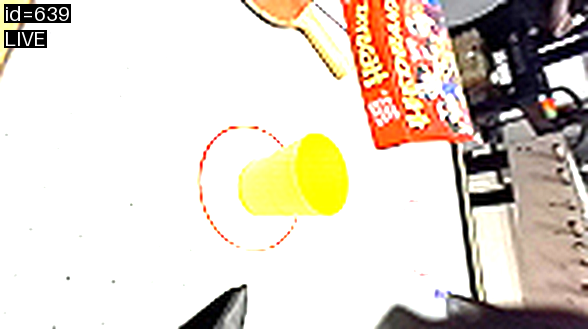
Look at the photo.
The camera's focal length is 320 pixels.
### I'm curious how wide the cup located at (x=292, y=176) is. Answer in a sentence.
The real-world width of the cup located at (x=292, y=176) is close to 5.9cm.

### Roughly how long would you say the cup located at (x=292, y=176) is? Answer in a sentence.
The length of the cup located at (x=292, y=176) is about 9.8cm.

